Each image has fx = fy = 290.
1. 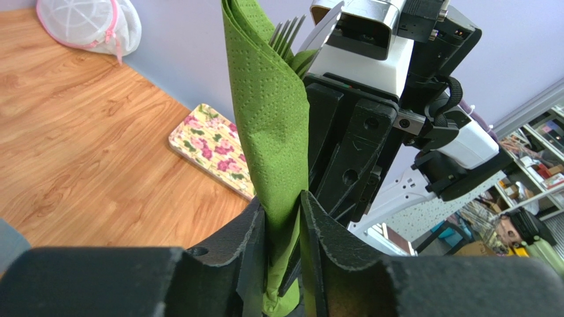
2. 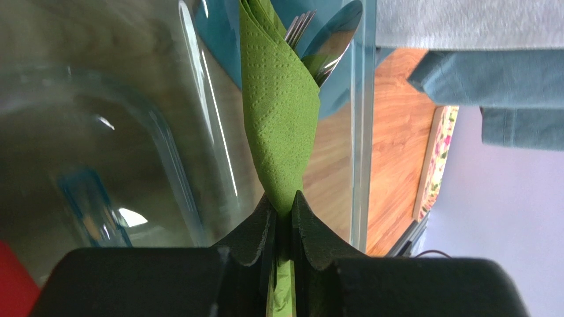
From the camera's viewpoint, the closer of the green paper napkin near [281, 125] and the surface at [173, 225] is the green paper napkin near [281, 125].
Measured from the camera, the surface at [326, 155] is 297 millimeters away.
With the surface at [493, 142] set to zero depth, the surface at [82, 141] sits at -136 millimeters.
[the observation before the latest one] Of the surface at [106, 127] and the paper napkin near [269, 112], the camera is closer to the paper napkin near [269, 112].
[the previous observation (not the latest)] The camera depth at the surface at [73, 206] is 435 millimeters.
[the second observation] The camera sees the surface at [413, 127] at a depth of 536 millimeters.
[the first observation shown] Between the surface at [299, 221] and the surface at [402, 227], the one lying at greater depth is the surface at [402, 227].
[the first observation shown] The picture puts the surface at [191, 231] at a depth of 539 millimeters.
